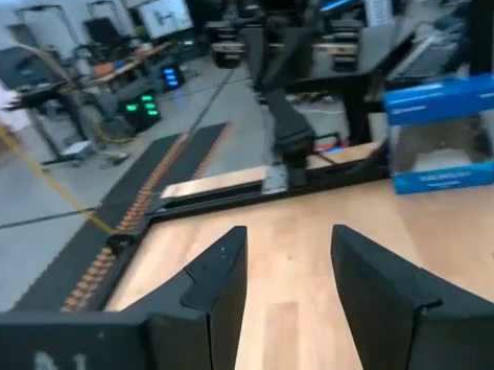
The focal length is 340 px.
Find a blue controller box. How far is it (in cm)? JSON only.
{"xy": [443, 157], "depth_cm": 60.4}
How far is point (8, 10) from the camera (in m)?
4.448
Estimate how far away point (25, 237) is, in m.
2.898
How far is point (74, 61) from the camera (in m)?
4.472
